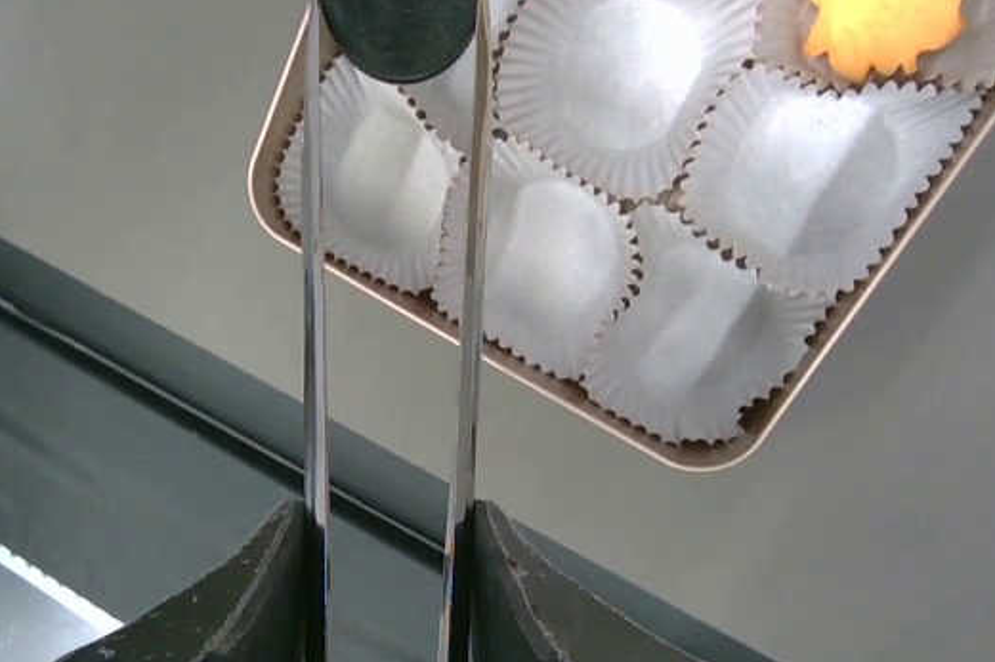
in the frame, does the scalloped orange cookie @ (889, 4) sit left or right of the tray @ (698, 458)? right
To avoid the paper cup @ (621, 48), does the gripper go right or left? left
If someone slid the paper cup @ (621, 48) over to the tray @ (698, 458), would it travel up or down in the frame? down
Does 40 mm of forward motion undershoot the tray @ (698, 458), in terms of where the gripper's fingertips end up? yes
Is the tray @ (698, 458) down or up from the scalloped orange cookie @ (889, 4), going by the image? down
